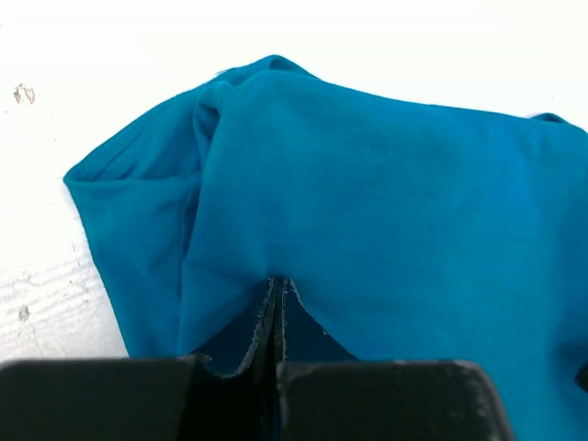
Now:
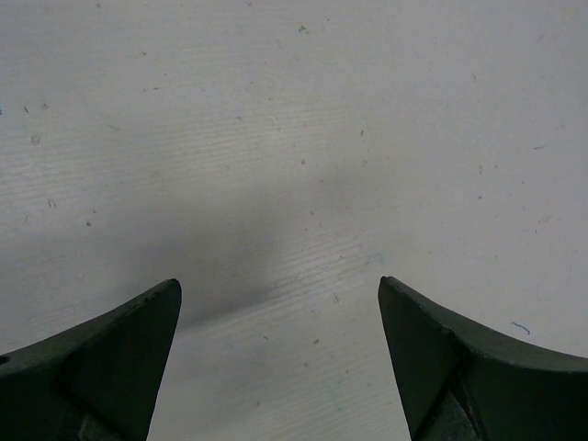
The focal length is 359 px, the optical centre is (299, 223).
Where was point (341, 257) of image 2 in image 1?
out of view
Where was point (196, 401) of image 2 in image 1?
out of view
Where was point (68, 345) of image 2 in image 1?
on the gripper
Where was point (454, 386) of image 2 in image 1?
on the gripper
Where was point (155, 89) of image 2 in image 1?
out of view
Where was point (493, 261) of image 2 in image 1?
out of view
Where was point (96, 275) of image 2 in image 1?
out of view
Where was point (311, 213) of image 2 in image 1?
out of view
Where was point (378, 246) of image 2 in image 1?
out of view
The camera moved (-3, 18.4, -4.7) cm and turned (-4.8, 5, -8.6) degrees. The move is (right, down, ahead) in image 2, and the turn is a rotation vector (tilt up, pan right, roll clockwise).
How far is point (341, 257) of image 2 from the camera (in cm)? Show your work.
Same point in image 1: out of view, so can't triangulate
Depth by eye ≈ 22.5 cm
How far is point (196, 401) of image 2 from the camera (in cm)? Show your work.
Same point in image 1: out of view, so can't triangulate
Depth by eye ≈ 20.0 cm
